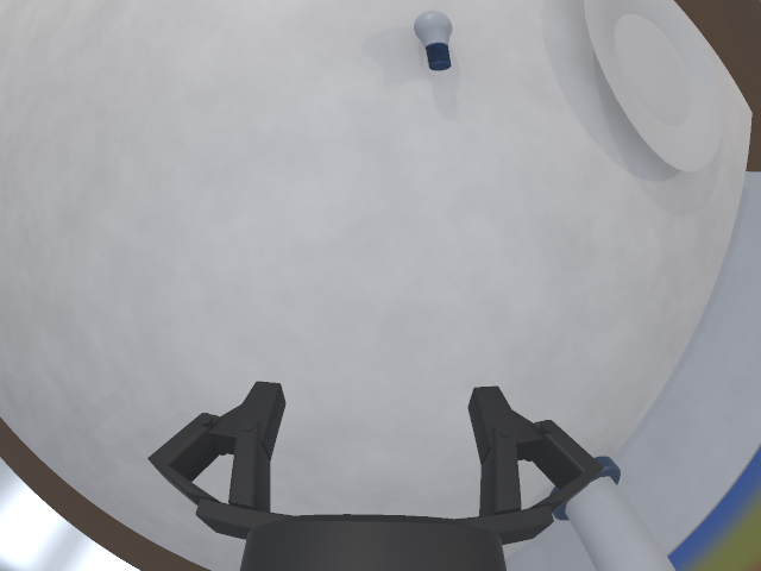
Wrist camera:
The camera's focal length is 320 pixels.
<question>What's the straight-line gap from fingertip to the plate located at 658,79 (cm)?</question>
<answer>32.8 cm</answer>
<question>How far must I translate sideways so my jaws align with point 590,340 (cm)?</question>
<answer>16.9 cm to the right</answer>
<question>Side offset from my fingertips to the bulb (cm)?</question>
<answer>3.2 cm to the right</answer>
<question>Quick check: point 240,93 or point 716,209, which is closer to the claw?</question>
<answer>point 240,93</answer>
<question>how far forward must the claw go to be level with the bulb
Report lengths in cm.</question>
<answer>12.3 cm</answer>
